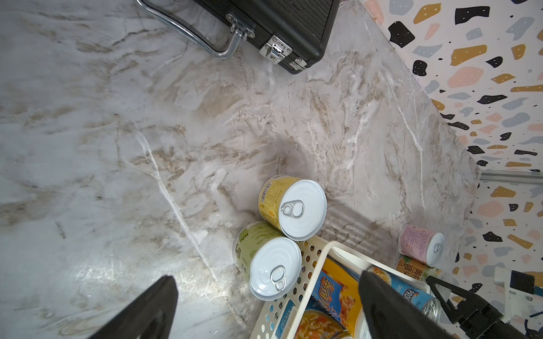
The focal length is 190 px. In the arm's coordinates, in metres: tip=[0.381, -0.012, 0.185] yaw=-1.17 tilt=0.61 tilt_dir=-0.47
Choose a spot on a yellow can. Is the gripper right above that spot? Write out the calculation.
Yellow can: pixel (291, 198)
Going straight down, the gripper lands at: (205, 206)
Offset right in the image ≈ 0.091 m
Offset up in the image ≈ 0.012 m
Image right, in the arm's axes = (cos(yaw), sin(yaw)) = (cos(-1.17), sin(-1.17)) = (0.390, -0.921)
Image up, in the arm's axes = (-sin(yaw), cos(yaw)) = (0.921, 0.390)
Move = offset right × image right + offset up × image up = 0.091 × (0.390, -0.921) + 0.012 × (0.921, 0.390) = (0.047, -0.079) m
New position = tip + move = (0.381, -0.012) + (0.047, -0.079) = (0.428, -0.091) m
Distance to move = √(0.047² + (-0.079)²) = 0.092 m
Lined up (within 0.02 m)? 0.092 ≥ 0.02, so no
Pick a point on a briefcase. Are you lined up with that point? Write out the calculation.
Briefcase: pixel (287, 27)
Going straight down, the gripper lands at: (205, 206)
Offset right in the image ≈ 0.078 m
Offset up in the image ≈ 0.190 m
Image right, in the arm's axes = (cos(yaw), sin(yaw)) = (cos(-1.17), sin(-1.17)) = (0.390, -0.921)
Image up, in the arm's axes = (-sin(yaw), cos(yaw)) = (0.921, 0.390)
Move = offset right × image right + offset up × image up = 0.078 × (0.390, -0.921) + 0.190 × (0.921, 0.390) = (0.205, 0.002) m
New position = tip + move = (0.381, -0.012) + (0.205, 0.002) = (0.586, -0.010) m
Distance to move = √(0.205² + 0.002²) = 0.205 m
Lined up (within 0.02 m)? 0.205 ≥ 0.02, so no
